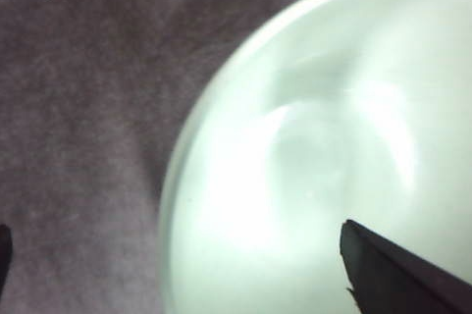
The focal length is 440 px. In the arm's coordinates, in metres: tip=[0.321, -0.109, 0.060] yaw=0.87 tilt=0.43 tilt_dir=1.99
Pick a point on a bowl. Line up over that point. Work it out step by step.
Bowl: pixel (329, 167)
Spot straight below the gripper: (180, 234)
Gap right in the image ≈ 0.065 m
Gap up in the image ≈ 0.016 m
Image right, in the arm's axes = (cos(yaw), sin(yaw)) = (cos(0.87), sin(0.87)) = (0.645, 0.764)
Image up, in the arm's axes = (-sin(yaw), cos(yaw)) = (-0.764, 0.645)
Move = gap right * image right + gap up * image up = 0.065 * (0.645, 0.764) + 0.016 * (-0.764, 0.645) = (0.030, 0.060) m
Target = tip + move = (0.321, -0.109) + (0.030, 0.060) = (0.351, -0.049) m
Length of the move = sqrt(0.030^2 + 0.060^2) = 0.067 m
Lined up already (within 0.02 m)? 0.067 >= 0.02, so no
